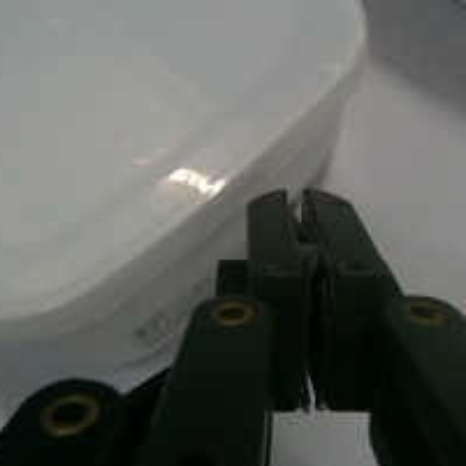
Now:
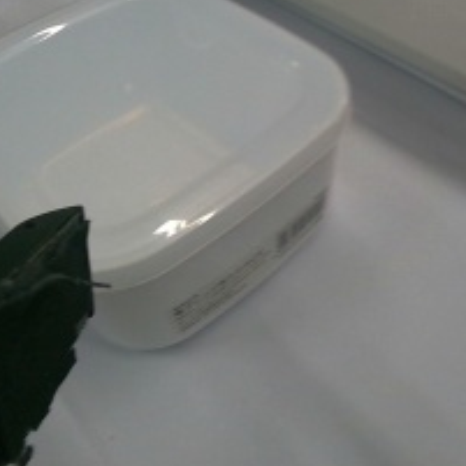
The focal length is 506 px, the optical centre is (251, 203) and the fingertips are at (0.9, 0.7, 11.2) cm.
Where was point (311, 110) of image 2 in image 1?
[320, 49]
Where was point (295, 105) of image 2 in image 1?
[297, 45]
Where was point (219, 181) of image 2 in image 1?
[205, 149]
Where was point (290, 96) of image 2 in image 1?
[290, 30]
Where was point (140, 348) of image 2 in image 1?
[103, 367]
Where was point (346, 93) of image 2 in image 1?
[363, 26]
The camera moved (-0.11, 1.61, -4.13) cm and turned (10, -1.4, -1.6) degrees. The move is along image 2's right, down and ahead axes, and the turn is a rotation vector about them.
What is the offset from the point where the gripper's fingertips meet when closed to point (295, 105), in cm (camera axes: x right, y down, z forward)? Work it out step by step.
Match in image 1: (297, 45)
Lens distortion: small
With the camera's turn undone = (297, 45) rotated by (-10, 1.4, 1.6) degrees = (311, 139)
Parallax in y = 139 - 105 = 34 px
Pixels from centre = 139 - 203 = -64 px
Depth = (focal length · move down - pixels from centre · move ahead) / parallax = (506 · 1.61 - (-64) · (-4.13)) / 34 = (814.66 - 264.32) / 34 = 550.34 / 34 = 16.2 cm
Right of the camera = (x - centre x) · depth / focal length = (295 - 251) · 16.2 / 506 = 1.4 cm
Down from the camera = (y - centre y) · depth / focal length = (105 - 203) · 16.2 / 506 = -3.1 cm
Offset = (right, down, depth) - fingertips = (1.4, -3.1, 16.2) - (0.9, 0.7, 11.2) = (0.5, -3.8, 5.0) cm
Between the fingers? no
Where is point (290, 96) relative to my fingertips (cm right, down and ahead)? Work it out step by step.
Match in image 1: (290, 30)
Lens distortion: small
With the camera's turn undone = (290, 30) rotated by (-10, 1.4, 1.6) degrees = (304, 125)
Parallax in y = 125 - 96 = 29 px
Pixels from centre = 125 - 203 = -78 px
Depth = (focal length · move down - pixels from centre · move ahead) / parallax = (506 · 1.61 - (-78) · (-4.13)) / 29 = (814.66 - 322.14) / 29 = 492.52 / 29 = 17.0 cm
Right of the camera = (x - centre x) · depth / focal length = (290 - 251) · 17.0 / 506 = 1.3 cm
Down from the camera = (y - centre y) · depth / focal length = (96 - 203) · 17.0 / 506 = -3.6 cm
Offset = (right, down, depth) - fingertips = (1.3, -3.6, 17.0) - (0.9, 0.7, 11.2) = (0.4, -4.3, 5.8) cm
Between the fingers? no
